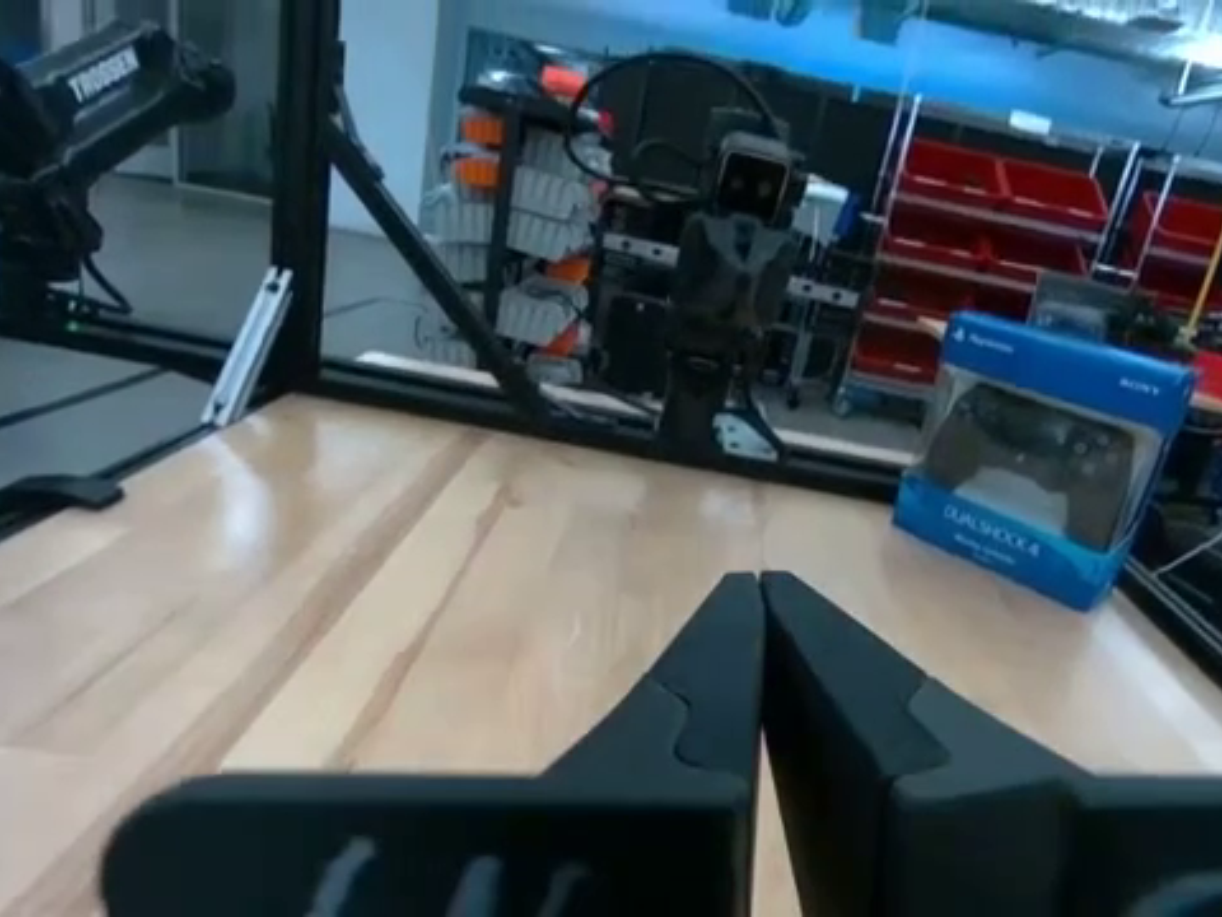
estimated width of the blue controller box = 6.5 inches
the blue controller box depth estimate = 24.2 inches
